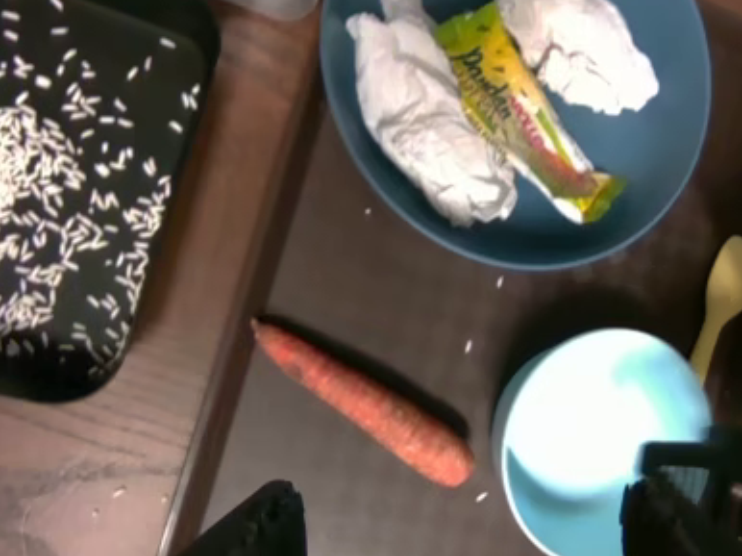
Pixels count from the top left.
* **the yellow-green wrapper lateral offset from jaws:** 3.5 cm to the right
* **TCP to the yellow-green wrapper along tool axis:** 27.2 cm
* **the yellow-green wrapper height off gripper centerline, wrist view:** 1.3 cm up
